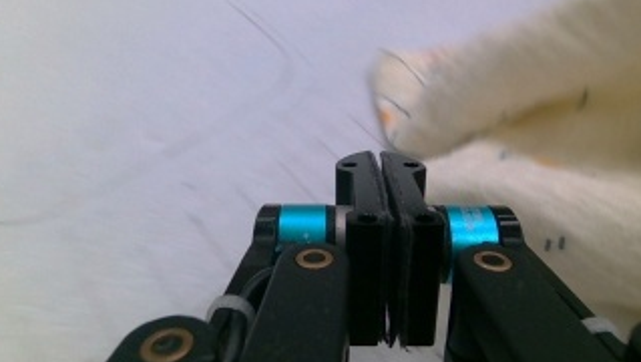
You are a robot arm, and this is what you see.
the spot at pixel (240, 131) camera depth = 185 mm.
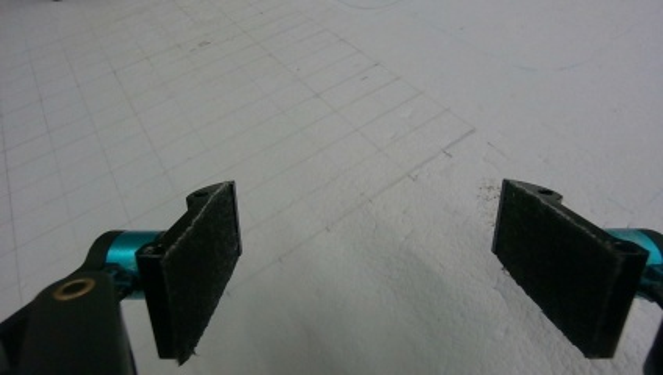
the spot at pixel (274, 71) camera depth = 221 mm.
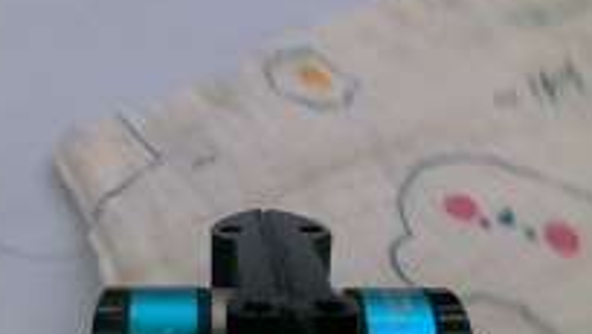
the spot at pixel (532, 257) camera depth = 156 mm.
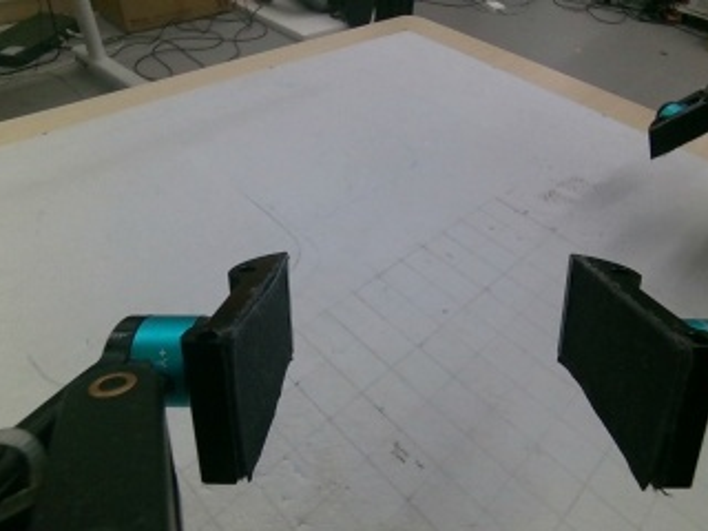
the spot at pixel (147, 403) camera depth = 63 mm.
